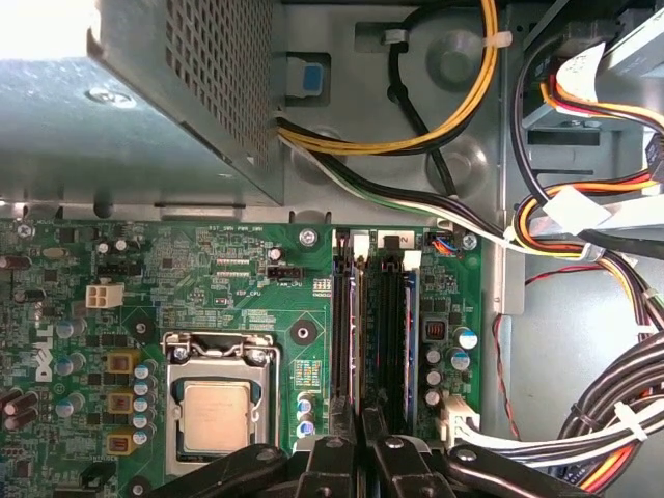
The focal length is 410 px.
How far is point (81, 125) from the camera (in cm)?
7.4
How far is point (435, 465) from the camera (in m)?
0.09
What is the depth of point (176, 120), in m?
0.07
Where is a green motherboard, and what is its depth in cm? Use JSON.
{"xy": [208, 281], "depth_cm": 18.9}
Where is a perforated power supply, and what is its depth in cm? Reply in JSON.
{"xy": [156, 92], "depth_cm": 6.2}
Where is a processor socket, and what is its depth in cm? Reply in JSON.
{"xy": [212, 415], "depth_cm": 18.3}
